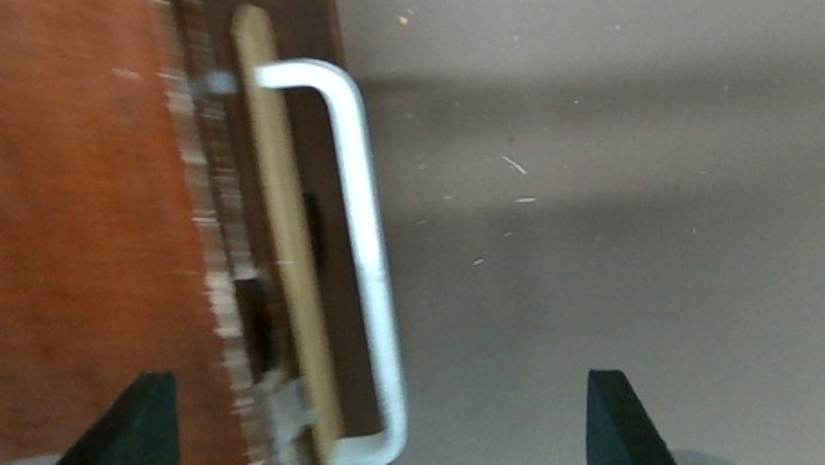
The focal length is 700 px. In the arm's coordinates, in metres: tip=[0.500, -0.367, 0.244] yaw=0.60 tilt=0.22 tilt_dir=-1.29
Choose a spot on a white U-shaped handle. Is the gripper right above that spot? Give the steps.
White U-shaped handle: pixel (361, 235)
Where the gripper would land: (438, 115)
Error right in the image ≈ -0.019 m
Error up in the image ≈ 0.000 m
Image right, in the arm's axes = (cos(yaw), sin(yaw)) = (cos(0.60), sin(0.60)) = (0.825, 0.565)
Image up, in the arm's axes = (-sin(yaw), cos(yaw)) = (-0.565, 0.825)
Move = error right × image right + error up × image up = -0.019 × (0.825, 0.565) + 0.000 × (-0.565, 0.825) = (-0.016, -0.011) m
New position = tip + move = (0.500, -0.367) + (-0.016, -0.011) = (0.484, -0.378) m
Length of the move = √((-0.016)² + (-0.011)²) = 0.019 m
Lined up (within 0.02 m)? 0.019 < 0.02, so yes
